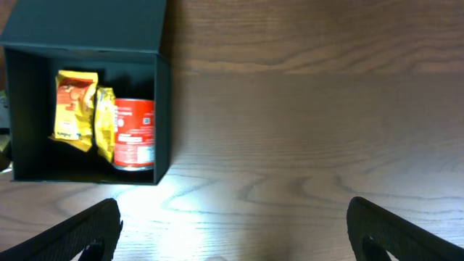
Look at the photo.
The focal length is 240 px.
Would the yellow packet @ (105, 94) appear on the right or left if this photo were shown unmirrored? Answer in JSON. Answer: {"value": "left"}
Laying a cloth over one half of the frame, left or right, which half leaves the part of the box @ (88, 35) uncovered? Answer in JSON. Answer: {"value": "right"}
